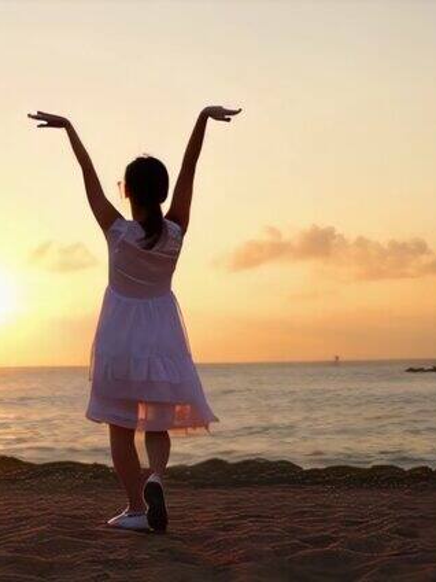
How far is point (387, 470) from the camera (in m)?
7.922
